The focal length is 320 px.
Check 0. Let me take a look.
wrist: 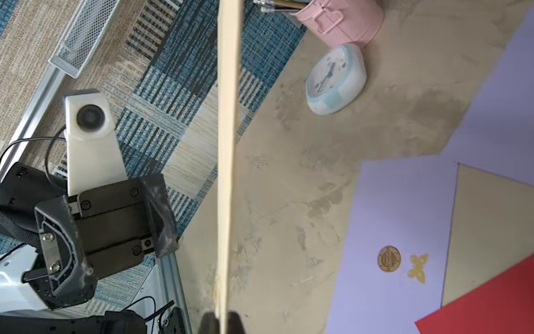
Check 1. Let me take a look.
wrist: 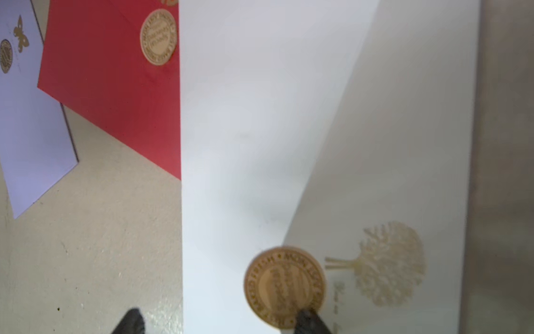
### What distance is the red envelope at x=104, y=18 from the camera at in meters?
0.17

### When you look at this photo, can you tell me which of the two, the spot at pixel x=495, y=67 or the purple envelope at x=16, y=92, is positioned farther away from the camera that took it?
purple envelope at x=16, y=92

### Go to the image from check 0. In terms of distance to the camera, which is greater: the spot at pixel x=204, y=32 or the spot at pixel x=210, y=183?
spot at pixel x=210, y=183

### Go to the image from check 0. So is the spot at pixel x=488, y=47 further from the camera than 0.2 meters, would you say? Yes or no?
yes

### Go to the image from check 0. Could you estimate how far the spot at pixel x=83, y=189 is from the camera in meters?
0.24

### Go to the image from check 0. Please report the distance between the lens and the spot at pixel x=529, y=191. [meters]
0.29

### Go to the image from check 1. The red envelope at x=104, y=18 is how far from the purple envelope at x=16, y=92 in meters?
0.12

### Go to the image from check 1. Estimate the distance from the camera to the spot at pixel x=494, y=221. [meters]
0.10

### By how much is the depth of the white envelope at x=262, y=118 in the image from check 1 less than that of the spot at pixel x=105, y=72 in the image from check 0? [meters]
0.49

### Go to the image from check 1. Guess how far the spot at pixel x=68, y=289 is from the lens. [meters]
0.21

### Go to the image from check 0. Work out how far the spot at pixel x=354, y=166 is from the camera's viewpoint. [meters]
0.44

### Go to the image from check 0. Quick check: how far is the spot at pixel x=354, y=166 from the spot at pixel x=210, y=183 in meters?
0.45

